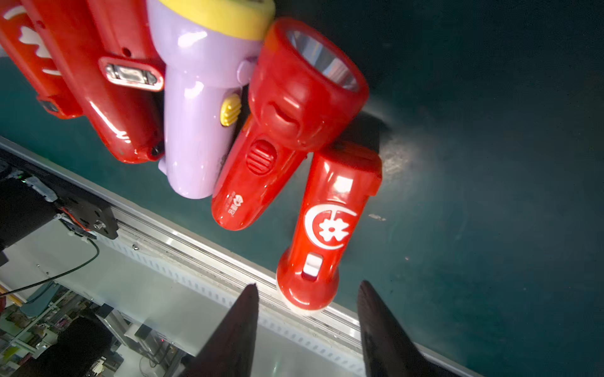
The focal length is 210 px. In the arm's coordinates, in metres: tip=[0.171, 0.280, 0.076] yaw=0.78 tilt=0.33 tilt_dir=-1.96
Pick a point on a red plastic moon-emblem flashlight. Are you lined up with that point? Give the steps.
Red plastic moon-emblem flashlight: pixel (330, 222)
Where the gripper would land: (327, 242)
Gap right in the picture ≈ 0.000 m
Gap up in the picture ≈ 0.014 m
Picture right, in the arm's axes = (cos(yaw), sin(yaw)) = (cos(0.78), sin(0.78)) = (0.711, 0.703)
Picture up, in the arm's axes = (-sin(yaw), cos(yaw)) = (-0.703, 0.711)
Move = gap right * picture right + gap up * picture up = 0.000 * (0.711, 0.703) + 0.014 * (-0.703, 0.711) = (-0.010, 0.010) m
Target = tip + move = (0.171, 0.280) + (-0.010, 0.010) = (0.161, 0.290) m
Length of the move = sqrt((-0.010)^2 + 0.010^2) = 0.014 m
Lined up (within 0.02 m)? 0.014 < 0.02, so yes
